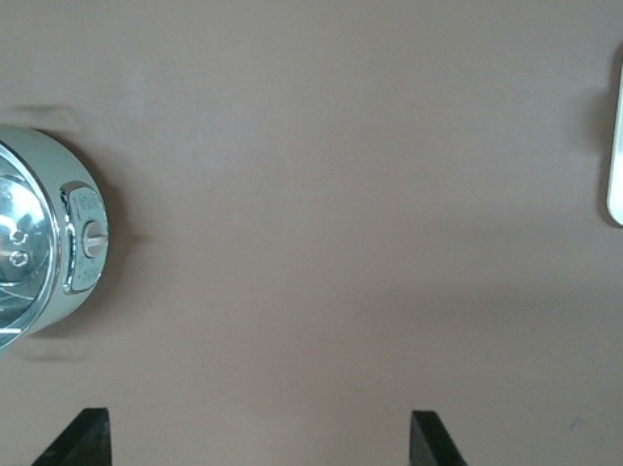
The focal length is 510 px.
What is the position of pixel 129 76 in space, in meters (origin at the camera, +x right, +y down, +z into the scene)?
(-0.219, -0.188, 0.607)

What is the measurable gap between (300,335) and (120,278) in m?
0.240

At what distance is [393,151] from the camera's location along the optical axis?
24.03 inches

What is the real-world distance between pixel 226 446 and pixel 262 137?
404 millimetres

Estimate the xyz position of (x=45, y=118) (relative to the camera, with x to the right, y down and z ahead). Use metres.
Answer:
(-0.328, -0.141, 0.615)

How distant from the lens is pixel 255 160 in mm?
615

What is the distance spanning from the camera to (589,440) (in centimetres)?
64.7

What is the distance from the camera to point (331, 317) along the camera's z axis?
25.03 inches

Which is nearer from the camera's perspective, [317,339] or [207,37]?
[207,37]

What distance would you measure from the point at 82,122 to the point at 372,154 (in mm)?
356

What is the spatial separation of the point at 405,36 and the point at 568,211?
0.927 ft

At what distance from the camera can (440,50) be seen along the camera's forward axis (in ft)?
1.954

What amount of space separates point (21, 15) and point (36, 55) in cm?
5.0

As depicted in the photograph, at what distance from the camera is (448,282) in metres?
0.627

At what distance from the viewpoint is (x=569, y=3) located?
1.923ft

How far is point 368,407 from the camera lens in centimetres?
64.9

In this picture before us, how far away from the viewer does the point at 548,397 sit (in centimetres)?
64.1

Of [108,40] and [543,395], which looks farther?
[543,395]

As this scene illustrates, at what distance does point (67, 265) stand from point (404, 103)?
0.414 m

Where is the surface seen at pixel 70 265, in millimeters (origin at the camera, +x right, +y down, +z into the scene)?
(-250, 34, 516)
